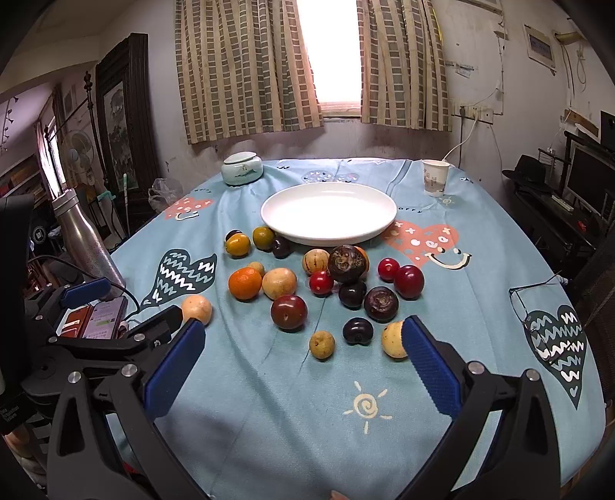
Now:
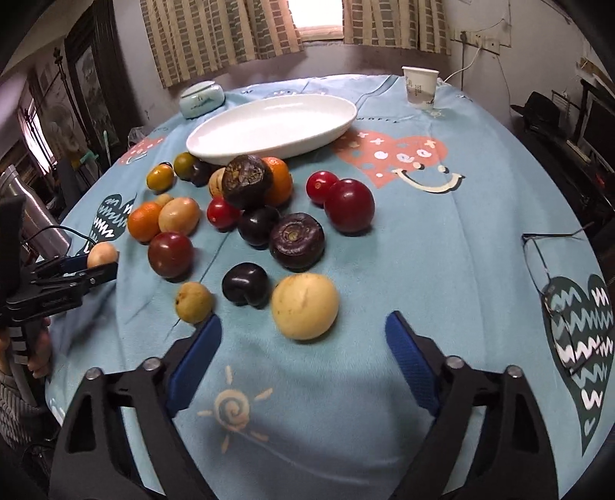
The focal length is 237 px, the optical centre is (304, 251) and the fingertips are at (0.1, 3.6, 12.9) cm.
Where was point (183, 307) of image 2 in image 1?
[321, 347]
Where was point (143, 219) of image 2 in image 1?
[248, 282]
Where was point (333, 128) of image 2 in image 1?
[387, 224]
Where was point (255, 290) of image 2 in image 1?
[368, 334]
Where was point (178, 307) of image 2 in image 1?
[317, 348]
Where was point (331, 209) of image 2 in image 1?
[399, 284]
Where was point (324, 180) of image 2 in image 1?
[391, 264]
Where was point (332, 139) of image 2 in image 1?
[383, 230]
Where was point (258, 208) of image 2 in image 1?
[356, 283]
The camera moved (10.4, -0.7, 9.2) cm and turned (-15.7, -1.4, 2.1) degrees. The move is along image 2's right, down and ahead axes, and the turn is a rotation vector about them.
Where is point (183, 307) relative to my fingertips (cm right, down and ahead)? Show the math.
In image 1: (321, 347)
Lens distortion: too large to triangulate
Depth by eye ~ 13.7 cm
Right of the camera ~ -7.9 cm
Down from the camera ~ 3.7 cm
Offset = (right, down, depth) - fingertips = (-7.9, 3.7, 13.7) - (0.1, 3.6, 12.9) = (-8.0, 0.1, 0.8) cm
Would closing now pinch that exact spot? no
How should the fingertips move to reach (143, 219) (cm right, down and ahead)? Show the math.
In image 1: (248, 282)
Lens distortion: too large to triangulate
Depth by eye ~ 20.2 cm
Right of the camera ~ -16.7 cm
Down from the camera ~ -3.3 cm
Offset = (right, down, depth) - fingertips = (-16.7, -3.3, 20.2) - (0.1, 3.6, 12.9) = (-16.8, -6.9, 7.3) cm
Would closing now pinch that exact spot? no
